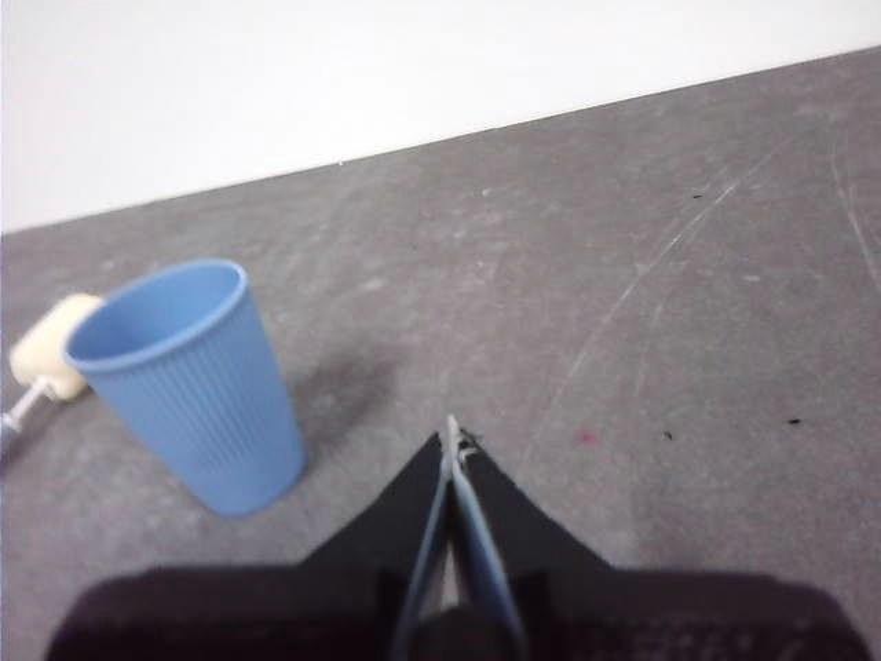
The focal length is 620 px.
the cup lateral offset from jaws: 10.9cm left
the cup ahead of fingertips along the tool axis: 11.7cm
